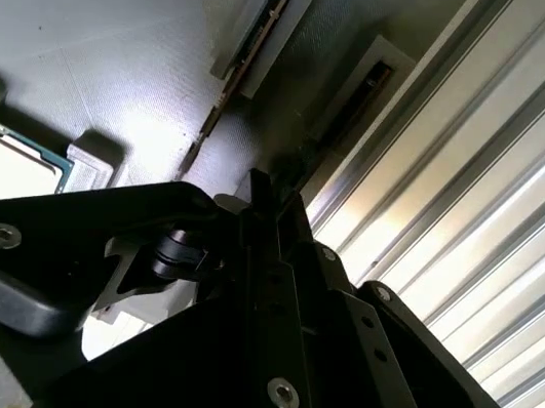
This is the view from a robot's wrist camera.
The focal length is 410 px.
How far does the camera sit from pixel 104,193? 94 millimetres
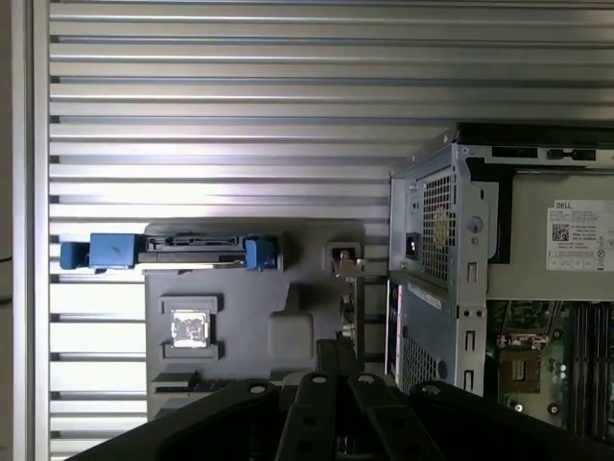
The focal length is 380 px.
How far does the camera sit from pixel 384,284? 380 millimetres
